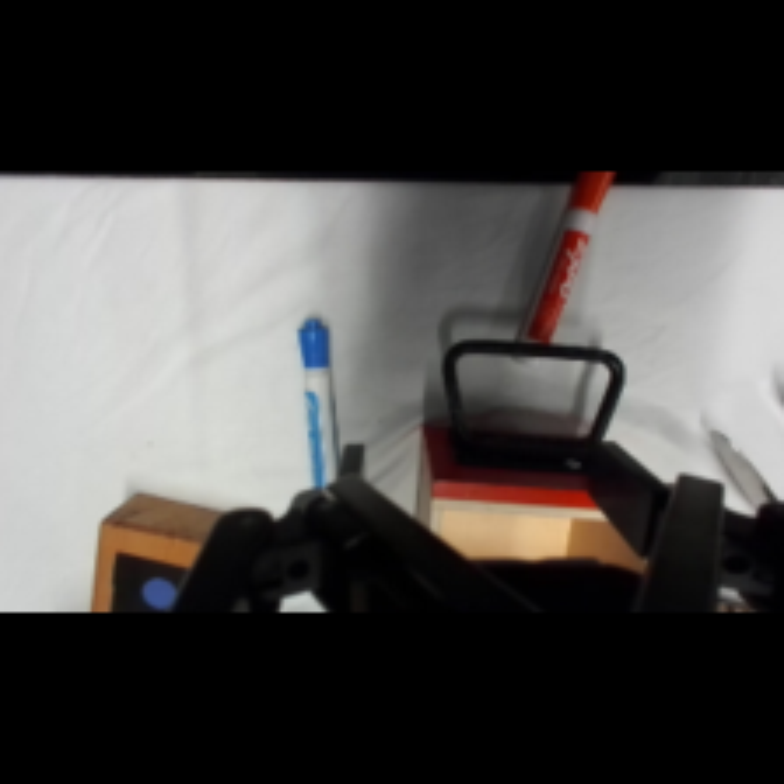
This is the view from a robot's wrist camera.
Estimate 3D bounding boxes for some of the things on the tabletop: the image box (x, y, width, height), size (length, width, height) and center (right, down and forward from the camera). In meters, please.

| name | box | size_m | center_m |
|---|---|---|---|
| blue marker | [301, 318, 39, 168] | [0.109, 0.019, 0.016] | [-0.047, 0.008, 0.280] |

